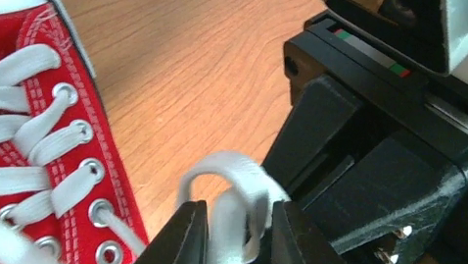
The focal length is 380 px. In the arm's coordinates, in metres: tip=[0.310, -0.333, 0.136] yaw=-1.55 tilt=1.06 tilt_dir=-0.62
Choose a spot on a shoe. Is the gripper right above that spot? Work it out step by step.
Shoe: pixel (36, 227)
Going straight down, the gripper lands at: (110, 223)
Error right in the picture: about -0.022 m
Error up in the picture: about -0.001 m
Picture right, in the arm's axes = (cos(yaw), sin(yaw)) = (cos(-1.55), sin(-1.55)) = (0.021, -1.000)
Picture up, in the arm's axes = (-sin(yaw), cos(yaw)) = (1.000, 0.021)
Move = error right * picture right + error up * picture up = -0.022 * (0.021, -1.000) + (-0.001) * (1.000, 0.021) = (-0.001, 0.022) m
Target = tip + move = (0.310, -0.333) + (-0.001, 0.022) = (0.309, -0.311) m
Length of the move = sqrt((-0.001)^2 + 0.022^2) = 0.022 m
Lined up (within 0.02 m)? 0.022 >= 0.02, so no
